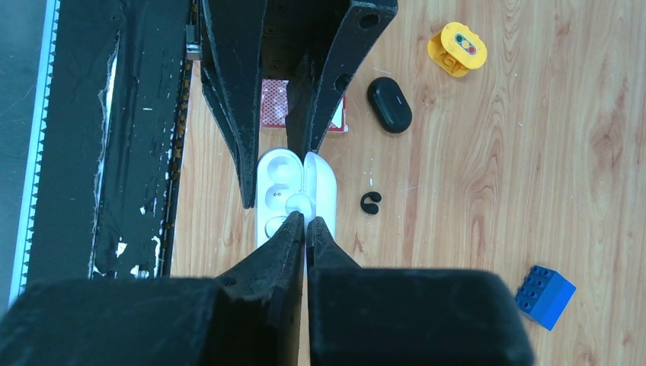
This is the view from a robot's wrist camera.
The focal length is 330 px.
1. Give me the range from the camera to the surface at [506, 151].
It's 42.0 cm away.
2. quick check: the surface at [590, 142] or the surface at [178, 117] closer to cam?
It looks like the surface at [178, 117] is nearer.
3. Report the depth value at the surface at [253, 40].
Roughly 12.4 cm.
4. How far from the camera would you say the surface at [226, 227] is?
It's roughly 35.3 cm from the lens.
5. Depth to the surface at [330, 152], please.
About 37.4 cm.
6. Please tell me the depth of the surface at [236, 212] as seen from the camera.
Roughly 35.5 cm.
7. How far apart, point to point, are the surface at [330, 152] and the surface at [178, 117]?
16.7 cm
